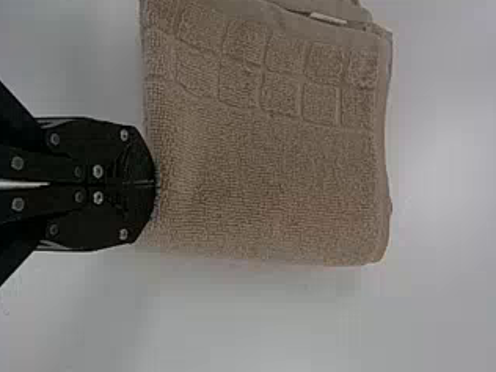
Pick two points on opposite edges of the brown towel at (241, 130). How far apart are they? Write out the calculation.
Real span ≈ 16.4 cm
Opposite edges: (146, 130), (383, 130)
Span in the image = 383 - 146 = 237 px
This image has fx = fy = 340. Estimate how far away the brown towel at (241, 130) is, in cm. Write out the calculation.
Distance = focal length * real span / span in the image = 340 * 16.4 / 237 = 23.5 cm
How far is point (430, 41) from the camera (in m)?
0.317
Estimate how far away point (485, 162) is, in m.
0.326
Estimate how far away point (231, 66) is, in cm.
22.5
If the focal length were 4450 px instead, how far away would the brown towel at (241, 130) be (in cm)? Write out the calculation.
Distance = focal length * real span / span in the image = 4450 * 16.4 / 237 = 307.9 cm
